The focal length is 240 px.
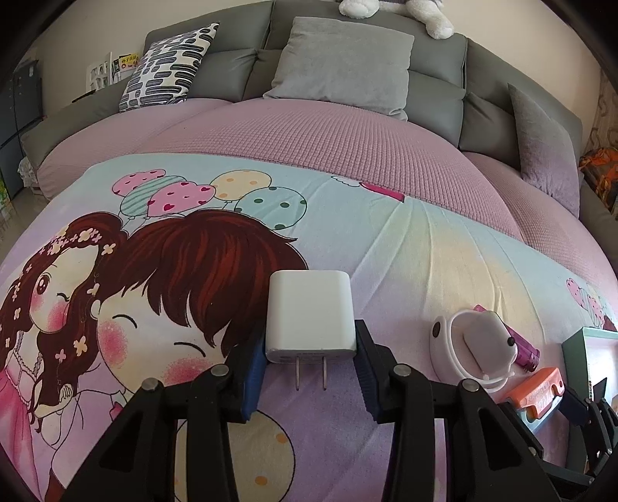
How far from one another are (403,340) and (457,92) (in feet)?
3.019

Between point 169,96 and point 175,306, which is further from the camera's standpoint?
point 169,96

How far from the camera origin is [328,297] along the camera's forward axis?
4.29 inches

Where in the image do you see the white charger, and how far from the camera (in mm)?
[309, 313], 104 mm

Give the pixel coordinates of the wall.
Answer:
(96,34)

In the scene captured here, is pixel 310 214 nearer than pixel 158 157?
Yes

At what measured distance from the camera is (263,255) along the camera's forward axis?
15.1 centimetres

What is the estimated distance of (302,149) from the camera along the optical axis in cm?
30.0

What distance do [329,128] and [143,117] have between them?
57.8 centimetres

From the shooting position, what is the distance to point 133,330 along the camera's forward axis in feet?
0.349

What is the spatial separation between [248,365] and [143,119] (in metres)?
0.761

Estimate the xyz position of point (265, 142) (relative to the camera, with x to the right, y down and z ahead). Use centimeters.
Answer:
(-6.1, -18.0, 30.9)

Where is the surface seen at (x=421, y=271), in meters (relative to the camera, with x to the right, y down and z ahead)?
(0.083, 0.004, 0.160)

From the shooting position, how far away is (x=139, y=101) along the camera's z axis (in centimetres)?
56.2

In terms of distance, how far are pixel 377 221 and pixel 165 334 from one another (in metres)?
0.176

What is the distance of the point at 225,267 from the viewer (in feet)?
0.463

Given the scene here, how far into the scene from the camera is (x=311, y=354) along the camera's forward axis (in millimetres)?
98

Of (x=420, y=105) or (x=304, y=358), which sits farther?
(x=420, y=105)

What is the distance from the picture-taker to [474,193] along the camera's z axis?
0.988ft

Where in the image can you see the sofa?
(240, 65)
